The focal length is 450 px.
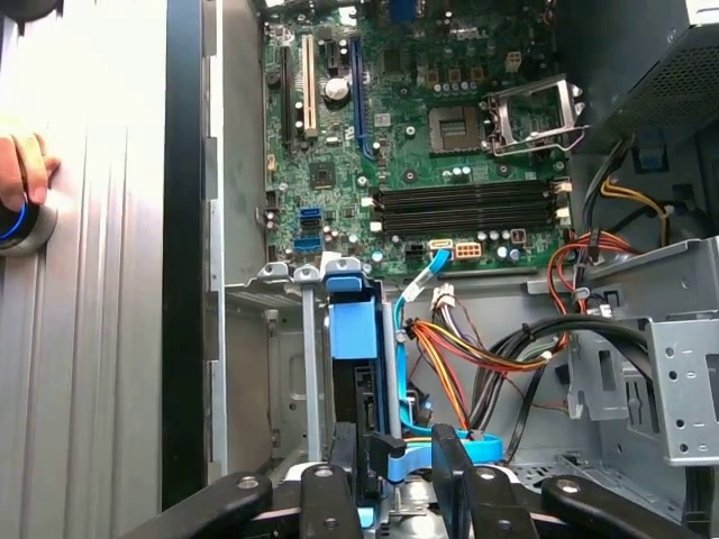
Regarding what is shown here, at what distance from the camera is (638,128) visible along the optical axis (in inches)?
12.83

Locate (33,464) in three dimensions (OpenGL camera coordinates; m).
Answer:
(-0.275, -0.160, -0.370)

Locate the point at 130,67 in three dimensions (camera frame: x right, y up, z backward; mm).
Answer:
(-217, 197, -419)

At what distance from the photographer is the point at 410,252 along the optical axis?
34.6cm

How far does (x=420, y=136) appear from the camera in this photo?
36.7 centimetres

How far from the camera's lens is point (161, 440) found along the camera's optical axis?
19.2 centimetres

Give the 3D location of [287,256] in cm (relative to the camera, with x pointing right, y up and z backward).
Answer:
(-5.9, 1.5, -36.1)

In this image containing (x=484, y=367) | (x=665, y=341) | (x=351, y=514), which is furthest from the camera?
(x=484, y=367)

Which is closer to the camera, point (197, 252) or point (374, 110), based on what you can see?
point (197, 252)

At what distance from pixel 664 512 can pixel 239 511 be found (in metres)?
0.25

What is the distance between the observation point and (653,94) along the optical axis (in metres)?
0.28

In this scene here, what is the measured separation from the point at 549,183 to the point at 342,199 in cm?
16.3

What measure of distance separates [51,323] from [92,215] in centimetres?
10.3

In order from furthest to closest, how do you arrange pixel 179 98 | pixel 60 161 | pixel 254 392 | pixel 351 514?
pixel 60 161
pixel 254 392
pixel 179 98
pixel 351 514

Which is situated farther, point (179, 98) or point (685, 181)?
point (685, 181)

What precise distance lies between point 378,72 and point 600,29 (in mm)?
169

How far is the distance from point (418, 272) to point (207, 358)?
0.20 metres

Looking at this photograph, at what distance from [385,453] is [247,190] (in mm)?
232

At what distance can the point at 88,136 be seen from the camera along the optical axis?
0.41 meters

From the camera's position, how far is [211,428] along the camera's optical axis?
0.646 ft

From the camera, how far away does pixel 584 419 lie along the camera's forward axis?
337 millimetres

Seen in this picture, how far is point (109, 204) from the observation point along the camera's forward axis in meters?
0.40

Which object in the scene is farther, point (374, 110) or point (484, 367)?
point (374, 110)
